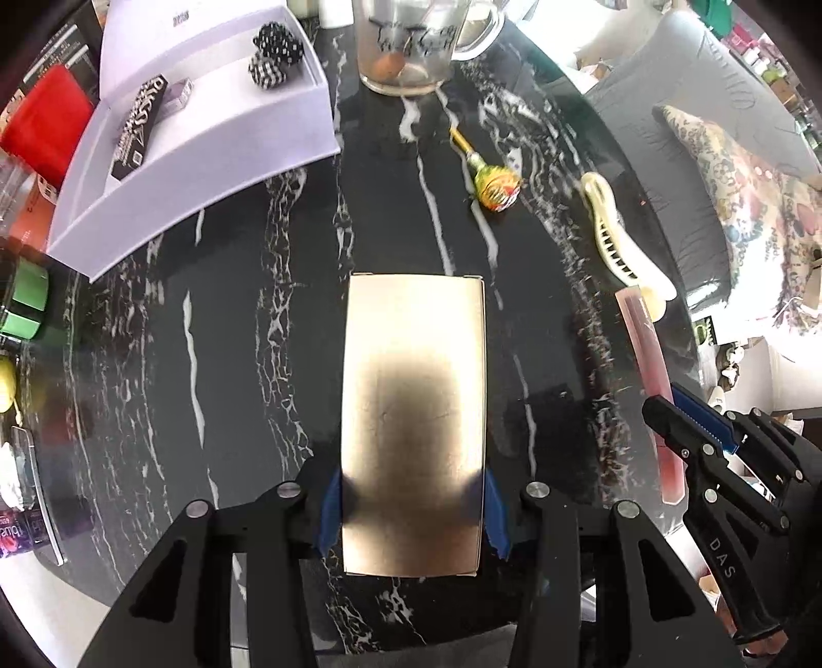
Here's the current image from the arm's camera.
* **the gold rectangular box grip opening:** 4.4 centimetres
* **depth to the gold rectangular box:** 9.1 centimetres
